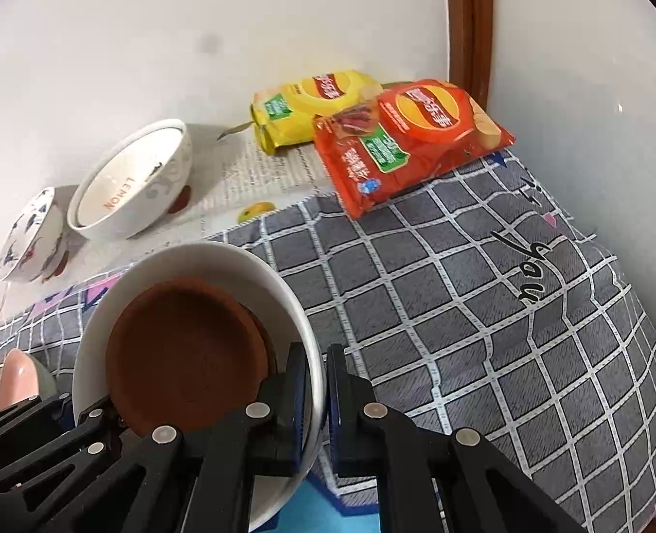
Operator: The surface at (451, 239) or the surface at (296, 446), which one's closer?
[A] the surface at (296, 446) [B] the surface at (451, 239)
Robot: [A]
Operator: I'd like to know the distance between the surface at (296, 446) and the surface at (255, 310).
[A] 11.1 centimetres [B] 7.0 centimetres
Robot: [B]
Operator: When you look at this photo, can you tell me which of the two, the surface at (190, 272) or the surface at (344, 159), is positioned farther away from the camera that took it?
[A] the surface at (190, 272) [B] the surface at (344, 159)
Robot: [B]
Operator: Depth reading at the surface at (88, 341)?
[A] 24.1 centimetres [B] 16.0 centimetres [C] 10.6 centimetres [D] 36.3 centimetres
Robot: [C]
